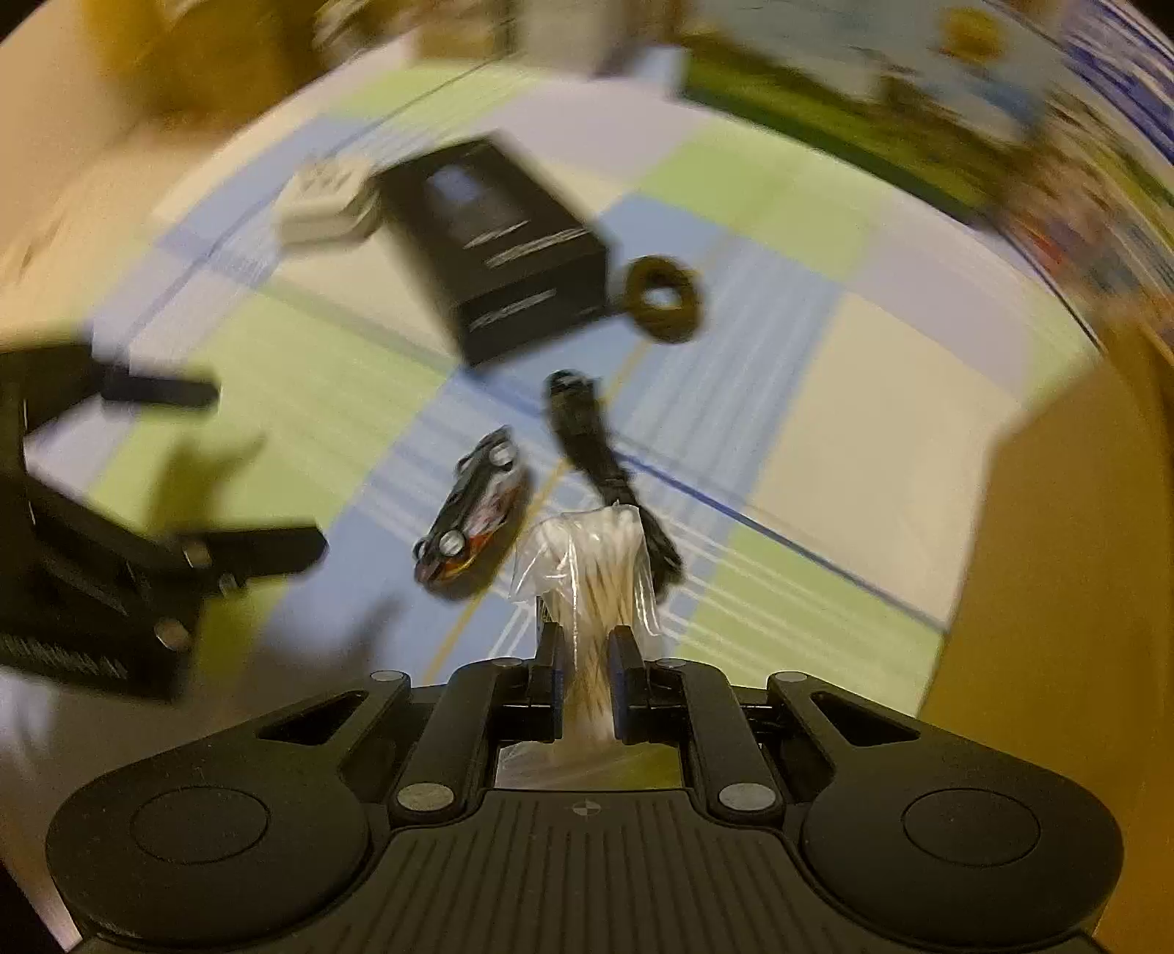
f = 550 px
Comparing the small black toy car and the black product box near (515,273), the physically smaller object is the small black toy car.
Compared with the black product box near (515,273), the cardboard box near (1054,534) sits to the right in the photo.
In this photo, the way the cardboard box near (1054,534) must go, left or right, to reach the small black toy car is left.
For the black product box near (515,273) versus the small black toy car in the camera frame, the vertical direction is up.
